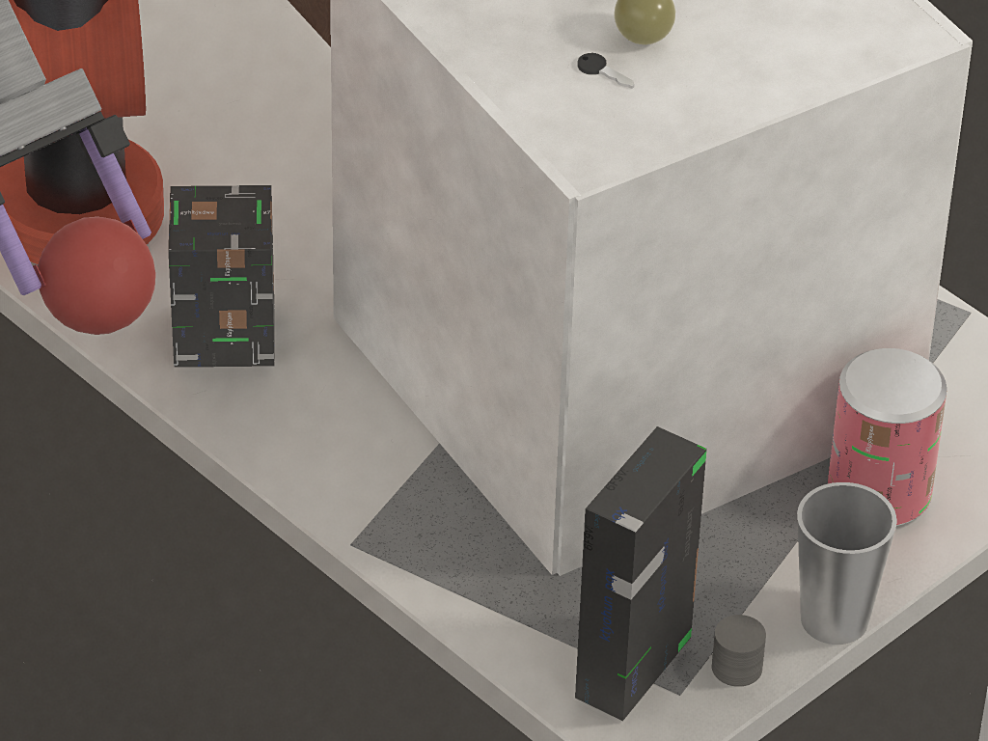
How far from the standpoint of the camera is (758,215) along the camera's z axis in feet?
8.285

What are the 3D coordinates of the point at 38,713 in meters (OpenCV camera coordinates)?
(-0.441, 0.332, 3.714)

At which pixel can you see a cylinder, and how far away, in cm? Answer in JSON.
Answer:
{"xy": [738, 650], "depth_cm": 256.1}

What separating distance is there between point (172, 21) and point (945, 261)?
1.366 metres

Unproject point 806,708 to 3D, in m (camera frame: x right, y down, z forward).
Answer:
(0.304, 0.329, 3.740)

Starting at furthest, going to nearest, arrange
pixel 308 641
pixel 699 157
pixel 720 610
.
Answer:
1. pixel 308 641
2. pixel 720 610
3. pixel 699 157

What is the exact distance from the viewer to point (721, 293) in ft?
8.383

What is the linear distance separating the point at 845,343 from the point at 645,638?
0.278 metres

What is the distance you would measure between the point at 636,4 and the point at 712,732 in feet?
1.592

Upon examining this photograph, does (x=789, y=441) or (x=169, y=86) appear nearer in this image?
(x=789, y=441)

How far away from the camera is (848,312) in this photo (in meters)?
2.646

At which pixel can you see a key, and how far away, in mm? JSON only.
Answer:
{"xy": [600, 67], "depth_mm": 2508}

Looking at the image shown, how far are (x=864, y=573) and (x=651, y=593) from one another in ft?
0.504

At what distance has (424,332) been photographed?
2697 mm

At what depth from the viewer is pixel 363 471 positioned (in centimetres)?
272.4

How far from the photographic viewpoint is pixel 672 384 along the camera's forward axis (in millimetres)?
2587

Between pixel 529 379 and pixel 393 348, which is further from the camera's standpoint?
pixel 393 348

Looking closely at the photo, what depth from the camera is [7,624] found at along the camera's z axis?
3797mm

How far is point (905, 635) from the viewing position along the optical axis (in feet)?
12.509
